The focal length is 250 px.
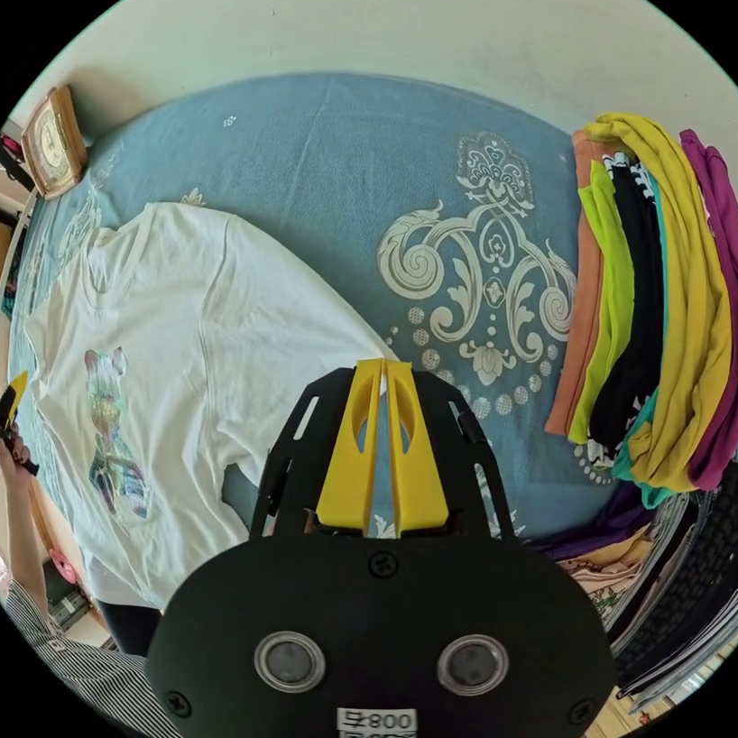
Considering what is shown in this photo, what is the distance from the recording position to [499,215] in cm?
31.4

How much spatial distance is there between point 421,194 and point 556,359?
0.313 metres

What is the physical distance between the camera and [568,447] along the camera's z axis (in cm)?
30.9

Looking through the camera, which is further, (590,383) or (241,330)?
(241,330)

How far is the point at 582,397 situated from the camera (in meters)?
0.241

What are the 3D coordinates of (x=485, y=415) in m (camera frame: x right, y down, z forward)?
(0.156, 0.062, 0.315)

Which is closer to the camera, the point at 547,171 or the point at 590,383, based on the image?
the point at 590,383

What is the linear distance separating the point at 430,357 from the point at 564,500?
1.098 feet

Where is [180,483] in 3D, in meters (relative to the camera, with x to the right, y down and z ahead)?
(-0.314, 0.185, 0.331)

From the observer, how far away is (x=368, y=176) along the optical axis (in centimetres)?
32.0

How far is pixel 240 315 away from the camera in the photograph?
0.325 meters

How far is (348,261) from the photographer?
1.058ft

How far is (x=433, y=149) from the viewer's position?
0.315m

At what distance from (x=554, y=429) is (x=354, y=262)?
0.360 metres

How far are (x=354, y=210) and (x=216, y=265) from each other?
21.7 centimetres

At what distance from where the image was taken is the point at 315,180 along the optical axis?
0.322 metres

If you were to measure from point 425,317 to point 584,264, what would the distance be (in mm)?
266

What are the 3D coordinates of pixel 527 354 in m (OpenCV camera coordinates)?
(0.221, -0.022, 0.314)

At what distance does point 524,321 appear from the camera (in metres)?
0.315

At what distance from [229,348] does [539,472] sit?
19.15 inches

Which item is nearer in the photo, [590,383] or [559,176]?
[590,383]
